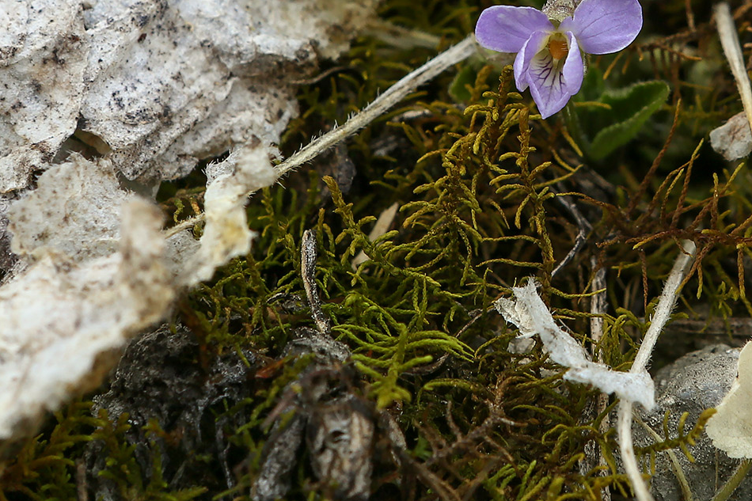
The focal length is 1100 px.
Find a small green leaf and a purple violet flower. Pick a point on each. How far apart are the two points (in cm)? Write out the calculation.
Small green leaf: at (614, 114), depth ~ 12.0 cm
Purple violet flower: at (560, 38), depth ~ 11.0 cm
Gap across the image ~ 0.9 cm
Depth gap = 12.0 - 11.0 = 1.0 cm
Total distance = sqrt(gap across the image**2 + depth gap**2) = sqrt(0.9**2 + 1.0**2) = 1.3 cm
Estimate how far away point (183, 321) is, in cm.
9.7
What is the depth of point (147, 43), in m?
0.11
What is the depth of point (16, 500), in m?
0.10
